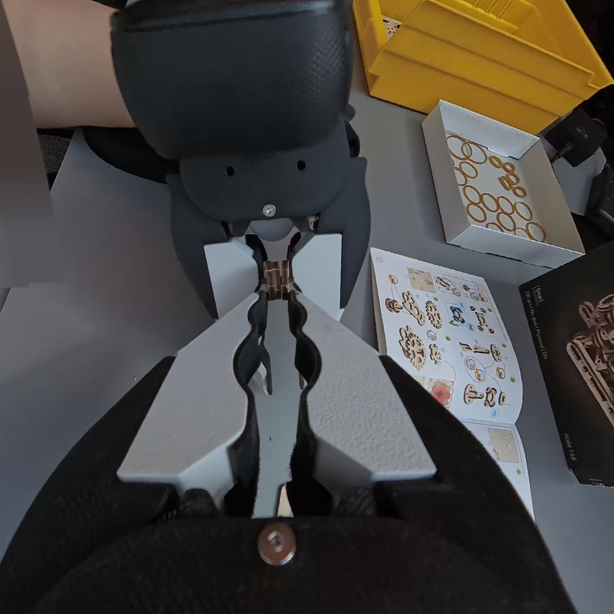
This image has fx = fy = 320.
### Tell me if the point at column 76, row 227 is farther away than the point at column 613, row 480.
No.

### Does the gap between the lens and the point at column 331, row 169 exceed 0.06 metres?
Yes.

### How far is the point at column 552, row 358 from where the picture was taken?
0.331 metres.

### What's the depth of the point at column 385, row 482 in this frame?
0.063 metres.

### Of the point at column 360, row 312 and the point at column 361, row 36, which has the smaller depth?
The point at column 360, row 312.

